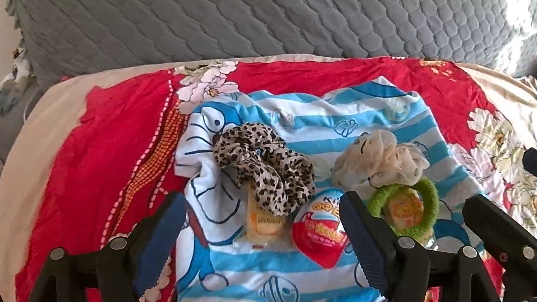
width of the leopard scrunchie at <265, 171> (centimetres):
5.6
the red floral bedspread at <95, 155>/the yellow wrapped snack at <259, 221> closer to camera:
yellow wrapped snack
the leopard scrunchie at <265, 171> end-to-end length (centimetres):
11.0
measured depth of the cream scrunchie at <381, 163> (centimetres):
20.9
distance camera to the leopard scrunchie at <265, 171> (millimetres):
209
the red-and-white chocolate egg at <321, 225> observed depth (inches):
7.5
